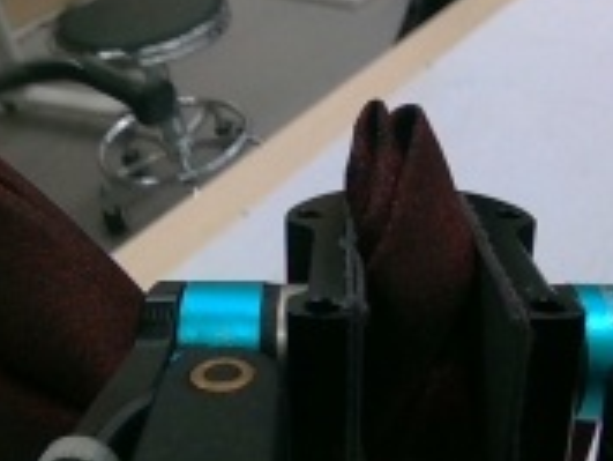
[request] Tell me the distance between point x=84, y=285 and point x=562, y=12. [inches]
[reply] Roughly 23.2 in in a straight line.
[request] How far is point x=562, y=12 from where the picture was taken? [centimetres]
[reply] It's 60.0 cm away.
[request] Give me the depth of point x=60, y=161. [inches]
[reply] Maybe 71.4 in.
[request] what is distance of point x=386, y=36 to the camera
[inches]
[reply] It's about 81.0 in away.
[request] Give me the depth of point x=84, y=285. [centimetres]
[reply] 9.2 cm.
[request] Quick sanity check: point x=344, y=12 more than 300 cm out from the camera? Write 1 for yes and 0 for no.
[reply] 0
